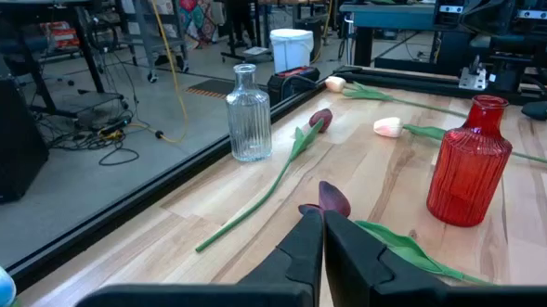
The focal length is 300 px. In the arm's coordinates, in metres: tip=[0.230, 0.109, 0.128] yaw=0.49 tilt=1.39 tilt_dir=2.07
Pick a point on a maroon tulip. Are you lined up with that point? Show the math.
Maroon tulip: pixel (332, 199)
Going straight down, the gripper lands: below the image
Error right in the image ≈ 0.024 m
Error up in the image ≈ 0.160 m
Image right, in the arm's axes = (cos(yaw), sin(yaw)) = (cos(0.49), sin(0.49)) = (0.882, 0.471)
Image up, in the arm's axes = (-sin(yaw), cos(yaw)) = (-0.471, 0.882)
Move = error right × image right + error up × image up = 0.024 × (0.882, 0.471) + 0.160 × (-0.471, 0.882) = (-0.054, 0.152) m
New position = tip + move = (0.230, 0.109) + (-0.054, 0.152) = (0.176, 0.261) m
Length of the move = √((-0.054)² + 0.152²) = 0.161 m
Lined up (within 0.02 m)? 0.161 ≥ 0.02, so no
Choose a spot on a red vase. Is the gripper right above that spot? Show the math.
Red vase: pixel (475, 151)
Going straight down, the gripper lands: below the image
Error right in the image ≈ 0.154 m
Error up in the image ≈ 0.163 m
Image right, in the arm's axes = (cos(yaw), sin(yaw)) = (cos(0.49), sin(0.49)) = (0.882, 0.471)
Image up, in the arm's axes = (-sin(yaw), cos(yaw)) = (-0.471, 0.882)
Move = error right × image right + error up × image up = 0.154 × (0.882, 0.471) + 0.163 × (-0.471, 0.882) = (0.059, 0.216) m
New position = tip + move = (0.230, 0.109) + (0.059, 0.216) = (0.289, 0.325) m
Length of the move = √(0.059² + 0.216²) = 0.224 m
Lined up (within 0.02 m)? 0.224 ≥ 0.02, so no
